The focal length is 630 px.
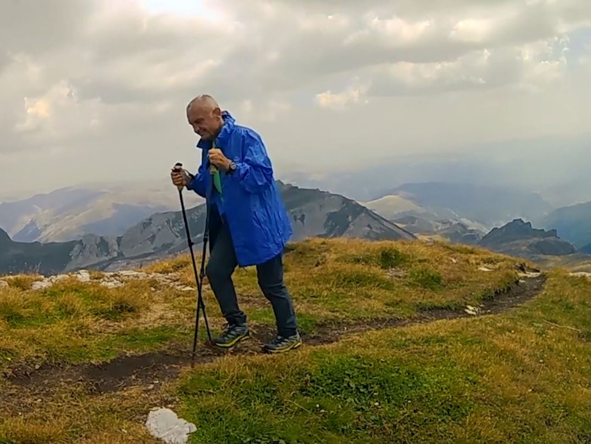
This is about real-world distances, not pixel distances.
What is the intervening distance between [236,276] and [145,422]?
890cm

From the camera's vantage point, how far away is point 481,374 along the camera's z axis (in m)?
8.78

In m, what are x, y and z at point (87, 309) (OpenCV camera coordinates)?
(-3.57, 1.49, 10.65)

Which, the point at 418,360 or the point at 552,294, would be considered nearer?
the point at 418,360

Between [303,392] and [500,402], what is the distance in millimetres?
2608

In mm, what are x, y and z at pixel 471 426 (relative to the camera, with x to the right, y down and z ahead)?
(2089, 2418, 7466)

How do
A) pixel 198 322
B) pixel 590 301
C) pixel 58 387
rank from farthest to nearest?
pixel 590 301 > pixel 198 322 > pixel 58 387

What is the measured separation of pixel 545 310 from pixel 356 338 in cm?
638

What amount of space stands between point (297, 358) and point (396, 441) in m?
1.83

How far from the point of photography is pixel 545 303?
1507 centimetres

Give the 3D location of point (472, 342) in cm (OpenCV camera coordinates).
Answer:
(286, 195, 1016)

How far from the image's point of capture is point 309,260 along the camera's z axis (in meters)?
17.6

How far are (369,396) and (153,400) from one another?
2648 mm

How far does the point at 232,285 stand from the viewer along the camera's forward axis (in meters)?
9.22

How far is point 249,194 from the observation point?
8.32 metres

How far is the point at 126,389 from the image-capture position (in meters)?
7.66

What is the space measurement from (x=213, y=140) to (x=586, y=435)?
20.3ft

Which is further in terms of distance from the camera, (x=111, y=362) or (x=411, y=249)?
(x=411, y=249)

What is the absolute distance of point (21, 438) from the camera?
6.05 metres

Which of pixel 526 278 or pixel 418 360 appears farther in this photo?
pixel 526 278

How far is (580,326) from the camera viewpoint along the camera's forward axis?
13680 millimetres

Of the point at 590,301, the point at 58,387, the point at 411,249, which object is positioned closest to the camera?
the point at 58,387

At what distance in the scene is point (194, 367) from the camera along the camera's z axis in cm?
810
